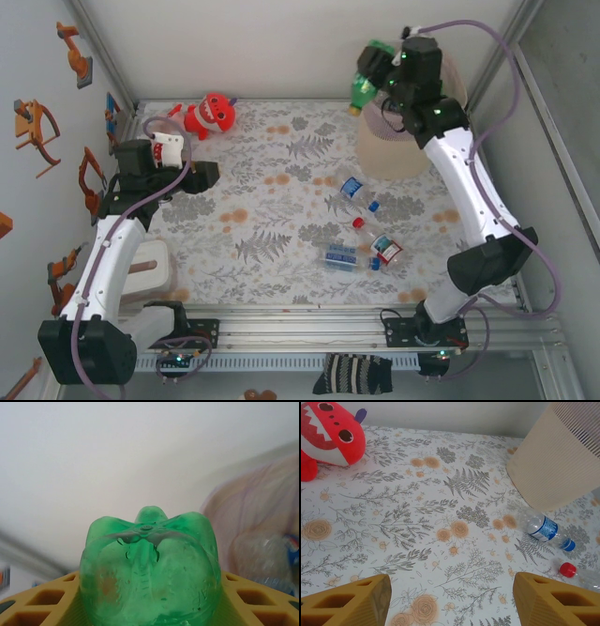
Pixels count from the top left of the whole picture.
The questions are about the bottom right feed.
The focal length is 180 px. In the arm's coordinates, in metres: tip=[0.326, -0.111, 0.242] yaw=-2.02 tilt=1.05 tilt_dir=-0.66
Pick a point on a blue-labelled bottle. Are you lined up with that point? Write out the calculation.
Blue-labelled bottle: pixel (541, 528)
Where the gripper would land if lowered straight down: (400, 614)
Gap right in the image ≈ 0.294 m
Gap up in the image ≈ 0.180 m
Image right, in the arm's axes = (cos(yaw), sin(yaw)) = (cos(-2.02), sin(-2.02)) = (-0.434, -0.901)
Image up, in the arm's axes = (-sin(yaw), cos(yaw)) = (0.901, -0.434)
Move = gap right * image right + gap up * image up = 0.294 * (-0.434, -0.901) + 0.180 * (0.901, -0.434) = (0.035, -0.343) m
Goal = tip + move = (0.326, -0.111) + (0.035, -0.343) = (0.361, -0.454) m
Distance to move = sqrt(0.035^2 + (-0.343)^2) = 0.345 m
Lined up (within 0.02 m)? 0.345 >= 0.02, so no
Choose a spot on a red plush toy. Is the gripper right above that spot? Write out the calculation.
Red plush toy: pixel (329, 435)
Where the gripper would land if lowered straight down: (400, 614)
Gap right in the image ≈ -0.164 m
Gap up in the image ≈ 0.260 m
Image right, in the arm's axes = (cos(yaw), sin(yaw)) = (cos(-2.02), sin(-2.02)) = (-0.434, -0.901)
Image up, in the arm's axes = (-sin(yaw), cos(yaw)) = (0.901, -0.434)
Move = gap right * image right + gap up * image up = -0.164 * (-0.434, -0.901) + 0.260 * (0.901, -0.434) = (0.305, 0.035) m
Goal = tip + move = (0.326, -0.111) + (0.305, 0.035) = (0.631, -0.076) m
Distance to move = sqrt(0.305^2 + 0.035^2) = 0.307 m
Lined up (within 0.02 m)? 0.307 >= 0.02, so no
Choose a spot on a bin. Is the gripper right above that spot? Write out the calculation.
Bin: pixel (555, 462)
Where the gripper would land if lowered straight down: (400, 614)
Gap right in the image ≈ 0.299 m
Gap up in the image ≈ 0.308 m
Image right, in the arm's axes = (cos(yaw), sin(yaw)) = (cos(-2.02), sin(-2.02)) = (-0.434, -0.901)
Image up, in the arm's axes = (-sin(yaw), cos(yaw)) = (0.901, -0.434)
Move = gap right * image right + gap up * image up = 0.299 * (-0.434, -0.901) + 0.308 * (0.901, -0.434) = (0.148, -0.403) m
Goal = tip + move = (0.326, -0.111) + (0.148, -0.403) = (0.474, -0.514) m
Distance to move = sqrt(0.148^2 + (-0.403)^2) = 0.429 m
Lined up (within 0.02 m)? 0.429 >= 0.02, so no
